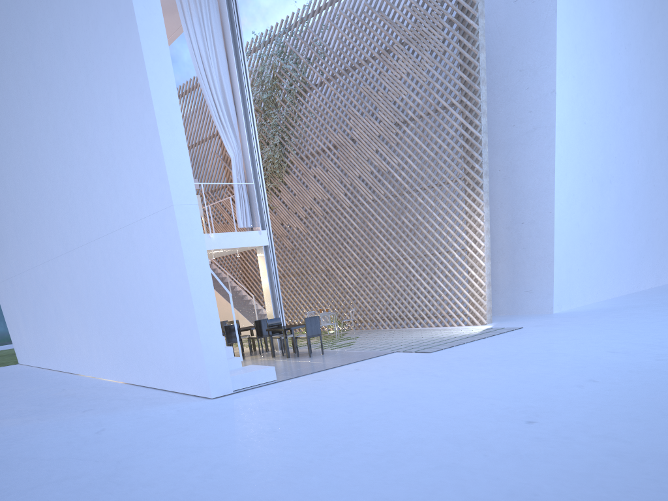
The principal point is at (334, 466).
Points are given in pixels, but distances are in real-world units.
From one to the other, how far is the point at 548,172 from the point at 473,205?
3.69 feet

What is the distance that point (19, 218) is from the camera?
271 inches

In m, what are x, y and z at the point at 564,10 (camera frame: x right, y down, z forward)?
(2.57, -5.09, 5.99)

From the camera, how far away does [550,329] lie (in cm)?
557

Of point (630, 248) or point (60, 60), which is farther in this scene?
point (630, 248)

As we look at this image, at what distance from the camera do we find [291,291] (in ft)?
29.0

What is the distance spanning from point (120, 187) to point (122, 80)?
2.48ft

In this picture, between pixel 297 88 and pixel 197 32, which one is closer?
pixel 197 32

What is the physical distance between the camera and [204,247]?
394cm

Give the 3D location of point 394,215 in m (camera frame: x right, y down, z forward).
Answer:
(0.80, -3.31, 7.08)

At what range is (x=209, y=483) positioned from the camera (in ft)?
7.69

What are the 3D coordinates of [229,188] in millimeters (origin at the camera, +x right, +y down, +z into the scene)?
(-1743, -4649, 8993)

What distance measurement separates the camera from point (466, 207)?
6321mm

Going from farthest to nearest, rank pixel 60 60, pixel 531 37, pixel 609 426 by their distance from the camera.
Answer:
1. pixel 531 37
2. pixel 60 60
3. pixel 609 426

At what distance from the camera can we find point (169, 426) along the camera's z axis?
3.48m

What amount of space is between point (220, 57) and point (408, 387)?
4646 millimetres

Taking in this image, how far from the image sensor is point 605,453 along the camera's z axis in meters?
2.11

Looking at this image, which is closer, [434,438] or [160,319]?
[434,438]

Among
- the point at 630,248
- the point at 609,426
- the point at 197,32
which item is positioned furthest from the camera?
the point at 630,248

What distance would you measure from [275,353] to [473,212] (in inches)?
114

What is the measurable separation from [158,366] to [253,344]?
2.29 m

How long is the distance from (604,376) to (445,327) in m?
3.89

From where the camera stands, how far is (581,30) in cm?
627
